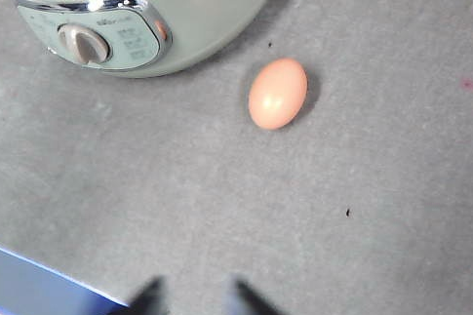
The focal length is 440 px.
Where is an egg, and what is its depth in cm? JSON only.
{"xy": [278, 93], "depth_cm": 34.0}
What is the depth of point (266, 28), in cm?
39.8
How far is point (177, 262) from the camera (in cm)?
36.3
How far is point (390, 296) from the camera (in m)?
0.313
